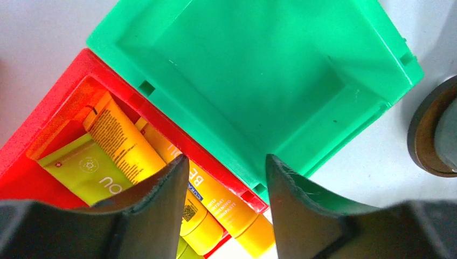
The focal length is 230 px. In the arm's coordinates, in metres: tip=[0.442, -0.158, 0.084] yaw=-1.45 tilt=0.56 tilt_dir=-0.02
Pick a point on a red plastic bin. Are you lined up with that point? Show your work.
Red plastic bin: pixel (51, 128)
Spot straight below the gripper: (227, 159)
Offset right in the picture: about -0.103 m
Offset up in the picture: about 0.025 m
Picture right, in the arm's axes = (cos(yaw), sin(yaw)) = (cos(-1.45), sin(-1.45)) = (0.121, -0.993)
Picture up, in the arm's axes = (-sin(yaw), cos(yaw)) = (0.993, 0.121)
Move = offset right * picture right + offset up * picture up = -0.103 * (0.121, -0.993) + 0.025 * (0.993, 0.121) = (0.012, 0.105) m
New position = tip + move = (0.442, -0.158) + (0.012, 0.105) = (0.454, -0.053) m
Length of the move = sqrt(0.012^2 + 0.105^2) = 0.106 m
Lined up (within 0.02 m)? 0.106 >= 0.02, so no
